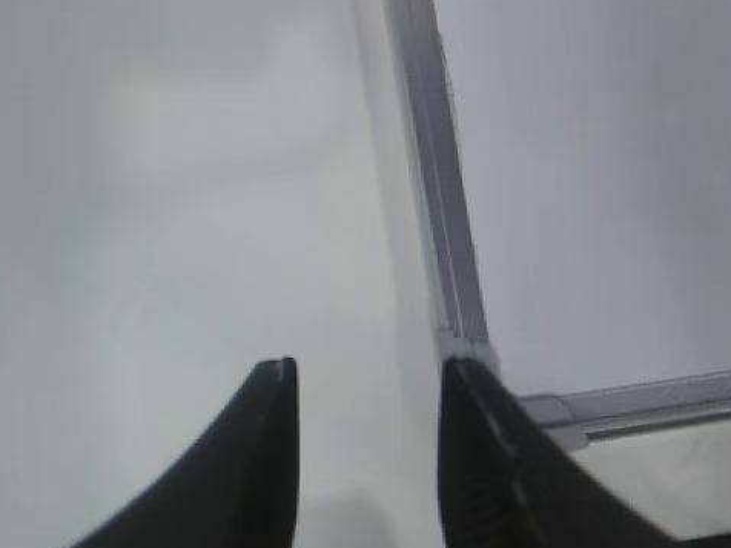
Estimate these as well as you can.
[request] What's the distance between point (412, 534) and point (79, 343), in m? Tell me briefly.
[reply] It comes to 0.158 metres.
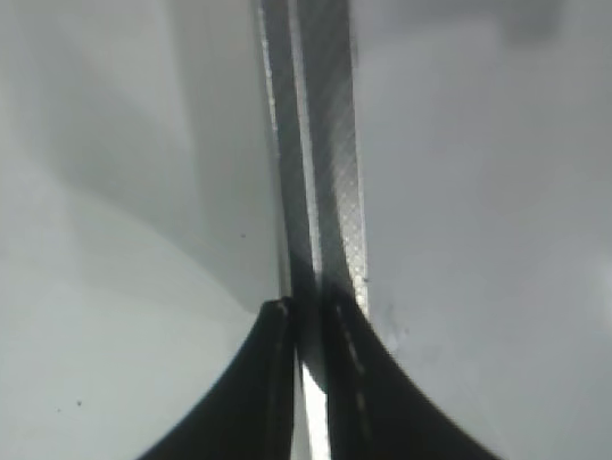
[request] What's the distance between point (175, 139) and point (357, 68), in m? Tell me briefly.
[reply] It comes to 0.041 metres.
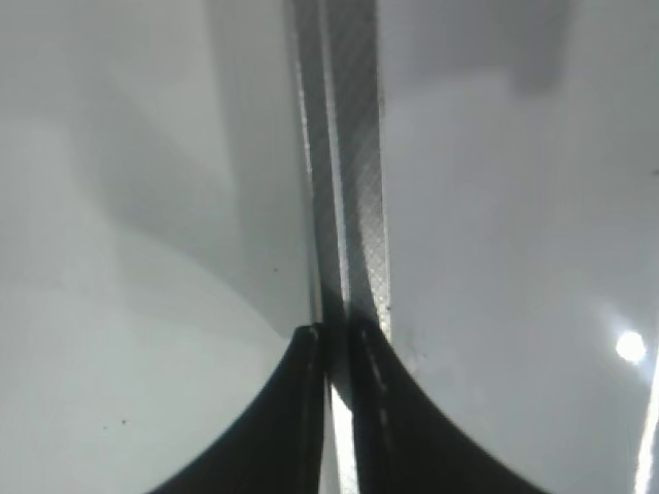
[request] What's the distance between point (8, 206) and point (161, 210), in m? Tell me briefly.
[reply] It comes to 0.033 metres.
